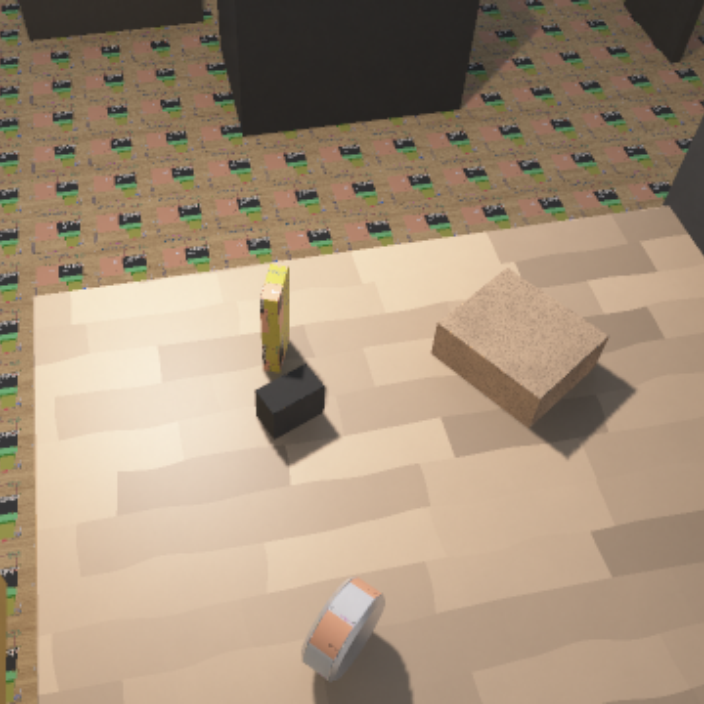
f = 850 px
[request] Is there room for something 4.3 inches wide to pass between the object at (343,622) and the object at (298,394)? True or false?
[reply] True.
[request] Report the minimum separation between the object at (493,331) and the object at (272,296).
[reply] 6.4 inches.
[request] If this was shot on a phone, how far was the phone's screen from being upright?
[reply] 52 degrees.
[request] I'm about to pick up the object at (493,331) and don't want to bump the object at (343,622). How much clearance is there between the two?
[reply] 10.5 inches.
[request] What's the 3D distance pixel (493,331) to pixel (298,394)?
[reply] 8.9 inches.
